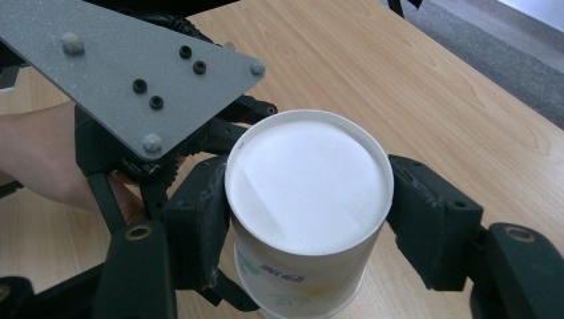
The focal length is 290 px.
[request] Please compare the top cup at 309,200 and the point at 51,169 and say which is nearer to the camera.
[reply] the top cup at 309,200
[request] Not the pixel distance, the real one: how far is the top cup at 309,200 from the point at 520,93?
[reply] about 153.1cm
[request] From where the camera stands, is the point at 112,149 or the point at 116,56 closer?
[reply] the point at 116,56
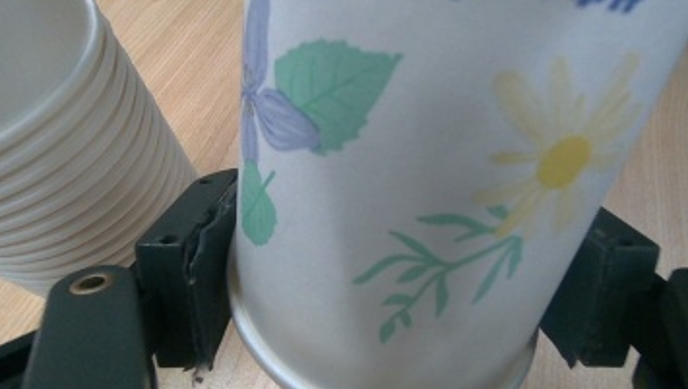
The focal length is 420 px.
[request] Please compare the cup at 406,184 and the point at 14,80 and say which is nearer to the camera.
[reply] the cup at 406,184
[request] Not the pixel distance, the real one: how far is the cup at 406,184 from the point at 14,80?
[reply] about 8.6cm
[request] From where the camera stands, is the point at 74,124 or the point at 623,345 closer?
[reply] the point at 623,345
